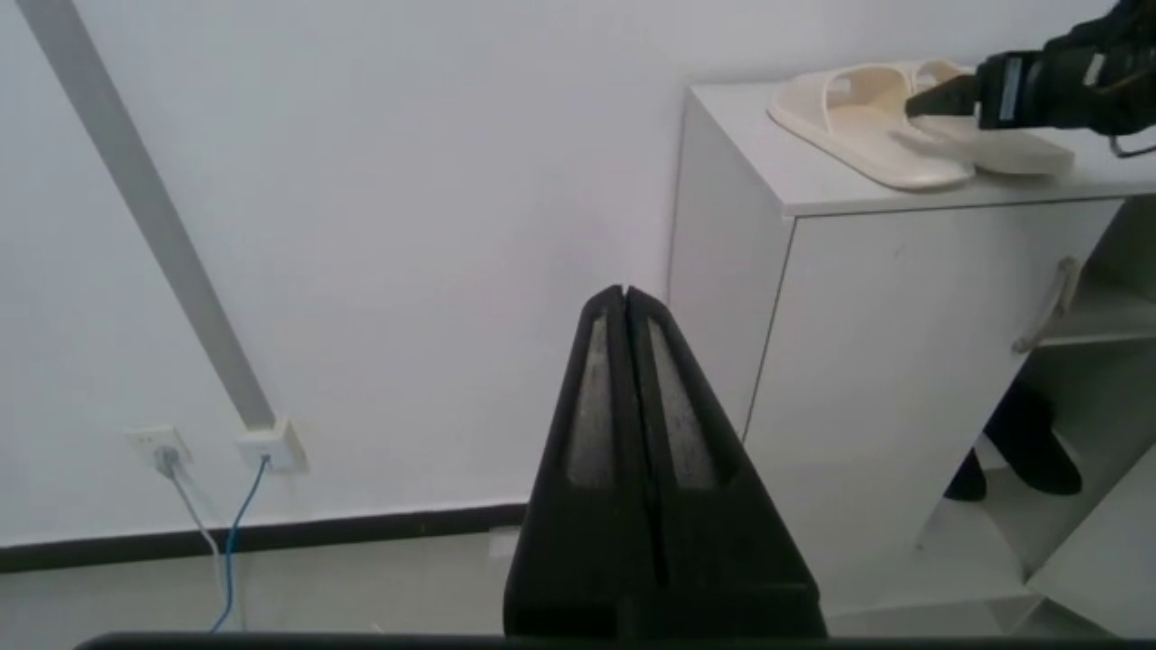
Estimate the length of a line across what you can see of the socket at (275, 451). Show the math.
Real size ≈ 8.3 cm
Opposite edges: (250, 463), (298, 442)
Size in the image = √((298 - 250)² + (463 - 442)²) = 52 px
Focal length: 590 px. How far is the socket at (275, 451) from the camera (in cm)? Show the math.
Distance from the camera = focal length × real size / size in the image = 590 × 8.3 / 52 = 94.2 cm
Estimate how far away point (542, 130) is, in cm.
70.0
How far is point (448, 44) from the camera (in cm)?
63.7
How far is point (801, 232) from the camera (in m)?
0.449
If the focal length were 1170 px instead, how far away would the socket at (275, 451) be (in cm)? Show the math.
Distance from the camera = focal length × real size / size in the image = 1170 × 8.3 / 52 = 186.8 cm
